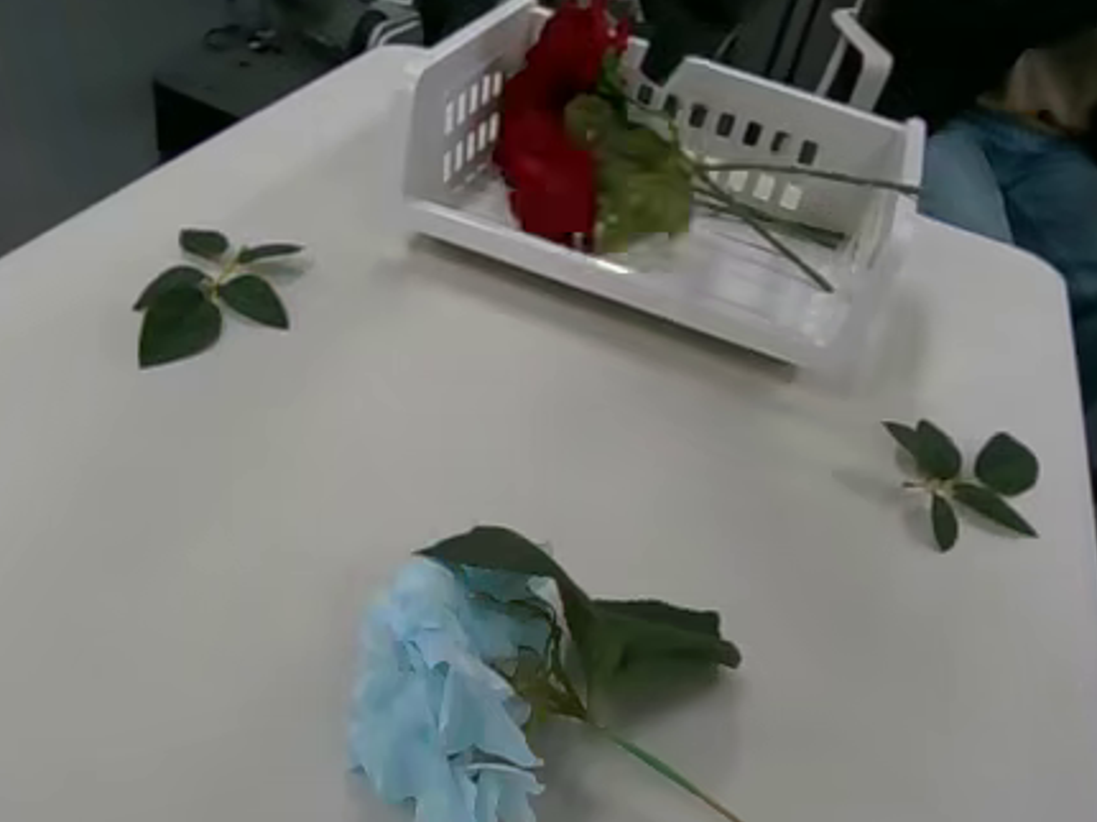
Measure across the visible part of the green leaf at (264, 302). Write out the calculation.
Real size ≈ 4.8 cm
Edge pixels: (225, 283), (287, 314)
Size in pixels = sqrt((287 - 225)^2 + (314 - 283)^2) = 69 px
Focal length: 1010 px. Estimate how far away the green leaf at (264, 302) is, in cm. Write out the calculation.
Depth = focal length * real size / size in pixels = 1010 * 4.8 / 69 = 70.3 cm
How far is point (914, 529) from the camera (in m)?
0.62
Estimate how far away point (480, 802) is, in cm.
37.9
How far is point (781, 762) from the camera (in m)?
0.47
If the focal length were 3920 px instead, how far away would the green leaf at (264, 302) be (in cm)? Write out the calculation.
Depth = focal length * real size / size in pixels = 3920 * 4.8 / 69 = 272.7 cm
